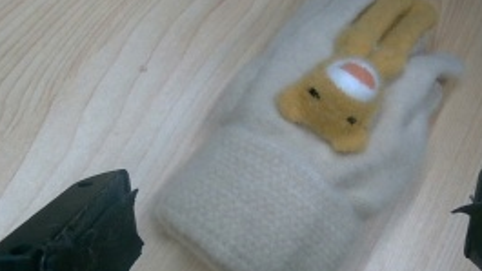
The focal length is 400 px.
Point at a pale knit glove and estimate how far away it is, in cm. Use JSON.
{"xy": [268, 202], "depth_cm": 15.4}
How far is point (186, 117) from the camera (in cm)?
20.1
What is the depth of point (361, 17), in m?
0.20
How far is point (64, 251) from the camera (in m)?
0.07
